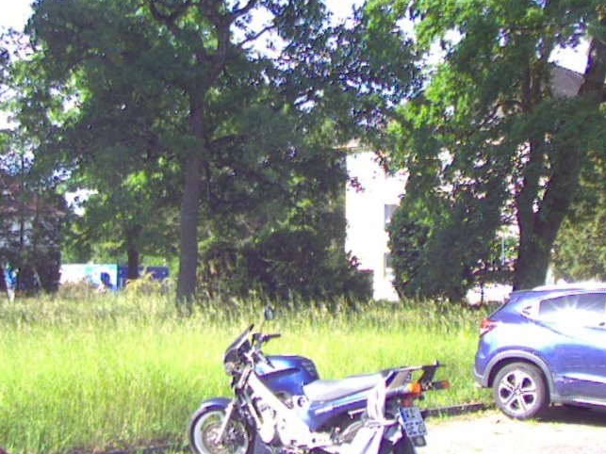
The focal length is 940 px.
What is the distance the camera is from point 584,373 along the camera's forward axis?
35.8ft

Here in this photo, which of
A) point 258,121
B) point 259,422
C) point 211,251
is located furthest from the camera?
point 211,251

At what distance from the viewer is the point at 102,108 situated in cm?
2636

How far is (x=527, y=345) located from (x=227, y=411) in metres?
4.99

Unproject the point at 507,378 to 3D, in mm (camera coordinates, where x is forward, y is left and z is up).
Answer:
(11519, -2381, -1740)

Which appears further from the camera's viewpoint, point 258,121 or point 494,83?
point 494,83

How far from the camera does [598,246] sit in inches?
1970

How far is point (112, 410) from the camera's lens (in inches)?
325

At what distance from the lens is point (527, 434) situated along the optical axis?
10.0 meters

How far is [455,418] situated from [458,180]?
1134 inches

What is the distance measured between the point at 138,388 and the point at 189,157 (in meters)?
20.1

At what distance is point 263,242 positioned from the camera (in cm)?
3598

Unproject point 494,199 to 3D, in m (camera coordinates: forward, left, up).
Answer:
(30.27, -5.79, 0.78)

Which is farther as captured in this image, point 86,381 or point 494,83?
point 494,83

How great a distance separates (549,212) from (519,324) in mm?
22741

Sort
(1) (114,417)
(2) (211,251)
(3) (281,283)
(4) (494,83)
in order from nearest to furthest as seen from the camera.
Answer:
(1) (114,417), (4) (494,83), (3) (281,283), (2) (211,251)

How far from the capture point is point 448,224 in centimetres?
3357

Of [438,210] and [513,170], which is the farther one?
[438,210]

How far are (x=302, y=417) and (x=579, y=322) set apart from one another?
17.1ft

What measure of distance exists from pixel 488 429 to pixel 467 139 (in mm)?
24252

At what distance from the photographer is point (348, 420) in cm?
675

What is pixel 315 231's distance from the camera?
118 feet

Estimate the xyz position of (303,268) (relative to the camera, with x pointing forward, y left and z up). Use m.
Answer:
(35.33, 0.02, -1.53)
